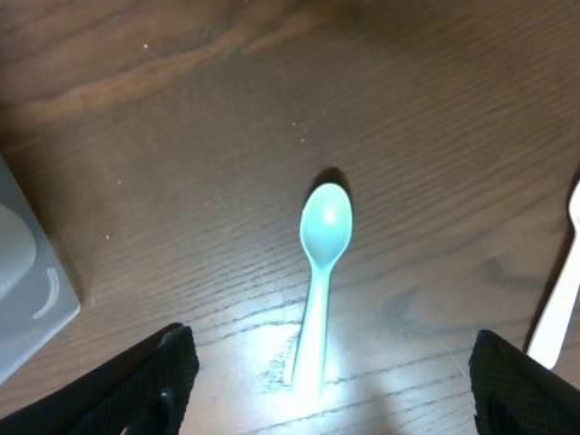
required lateral move for the container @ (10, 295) = left
camera range to the container = 8.4 inches
